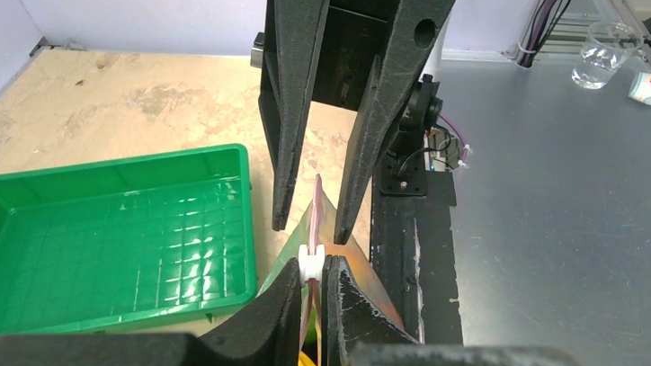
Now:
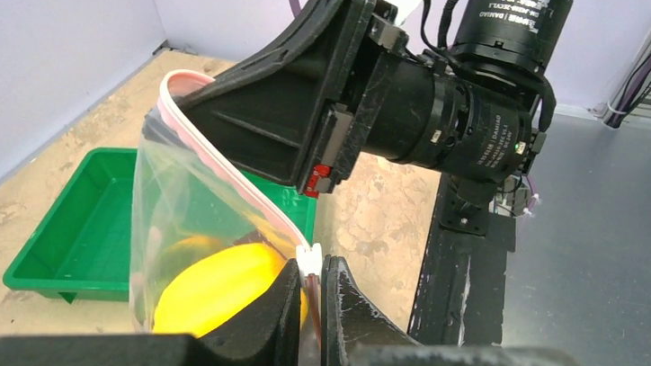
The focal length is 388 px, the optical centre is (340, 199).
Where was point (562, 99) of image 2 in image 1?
[477, 46]
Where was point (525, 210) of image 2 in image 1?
[459, 163]
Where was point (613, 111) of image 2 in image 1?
[524, 51]
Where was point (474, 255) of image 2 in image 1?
[419, 217]
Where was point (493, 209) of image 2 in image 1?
[429, 167]
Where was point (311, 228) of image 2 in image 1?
[250, 222]
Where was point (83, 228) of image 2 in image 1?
out of view
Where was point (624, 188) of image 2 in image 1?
[544, 124]
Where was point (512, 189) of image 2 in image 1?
[442, 142]
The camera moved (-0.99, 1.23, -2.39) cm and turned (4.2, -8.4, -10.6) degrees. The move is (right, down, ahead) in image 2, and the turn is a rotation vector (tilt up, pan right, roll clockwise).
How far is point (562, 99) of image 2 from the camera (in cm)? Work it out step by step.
Match in image 1: (477, 46)
Lens distortion: small
Without the rotation = (477, 46) rotated by (-4.2, 8.4, 10.6) degrees = (566, 103)
Disparity in x = 566 − 562 = 4 px, too small to triangulate
Depth ≈ 77.6 cm
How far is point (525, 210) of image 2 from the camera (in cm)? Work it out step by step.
Match in image 1: (459, 163)
Lens distortion: small
Without the rotation = (459, 163) rotated by (-4.2, 8.4, 10.6) degrees = (526, 219)
Disparity in y = 219 − 210 = 9 px, too small to triangulate
Depth ≈ 60.4 cm
